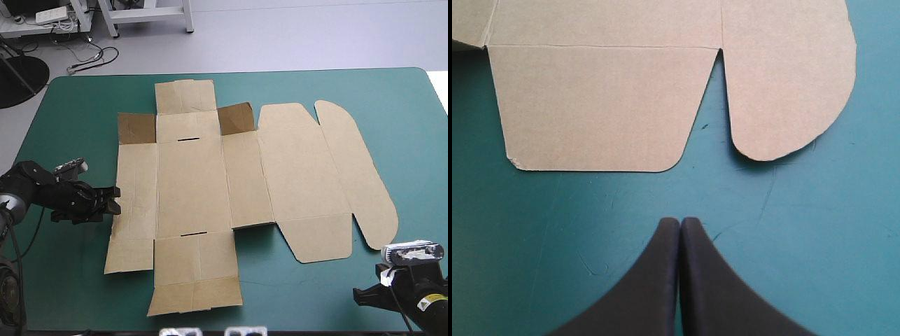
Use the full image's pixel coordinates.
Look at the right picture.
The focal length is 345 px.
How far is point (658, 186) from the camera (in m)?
0.227
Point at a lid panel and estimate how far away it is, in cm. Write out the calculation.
Location: (788, 84)
Endpoints: (726, 80), (855, 76)
Apparent size = √((855 - 726)² + (80 - 76)²) = 129 px
Actual size ≈ 9.0 cm
Distance = focal length · actual size / apparent size = 345 · 9.0 / 129 = 24.1 cm
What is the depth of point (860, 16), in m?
0.264
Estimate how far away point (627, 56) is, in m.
0.254
